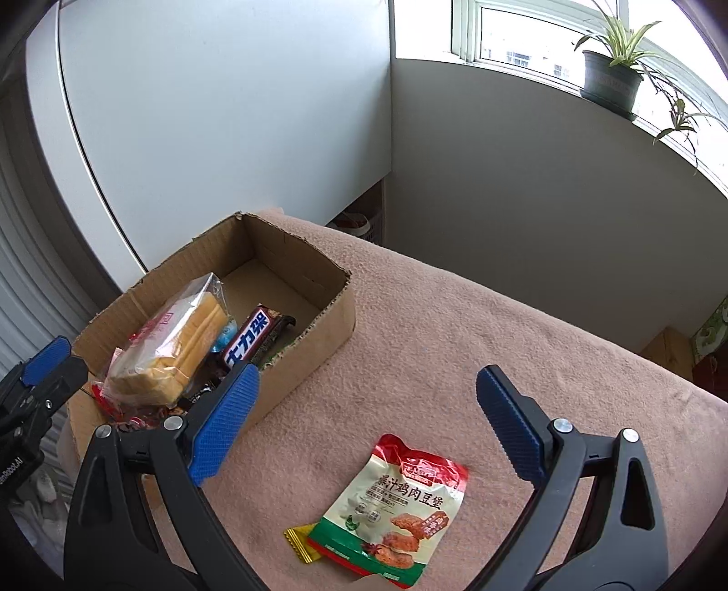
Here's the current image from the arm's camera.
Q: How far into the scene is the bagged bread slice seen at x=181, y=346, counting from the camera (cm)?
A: Roughly 16.0 cm.
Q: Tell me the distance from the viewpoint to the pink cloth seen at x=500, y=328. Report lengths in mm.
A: Its depth is about 231 mm.
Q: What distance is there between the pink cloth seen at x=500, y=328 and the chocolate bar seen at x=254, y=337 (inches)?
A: Somewhere around 8.3 in.
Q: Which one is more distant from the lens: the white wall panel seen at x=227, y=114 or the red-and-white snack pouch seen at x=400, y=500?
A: That's the white wall panel.
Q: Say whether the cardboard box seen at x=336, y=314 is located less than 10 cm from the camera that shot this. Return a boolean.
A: False
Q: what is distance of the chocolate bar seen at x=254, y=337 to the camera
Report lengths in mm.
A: Looks like 207 mm.
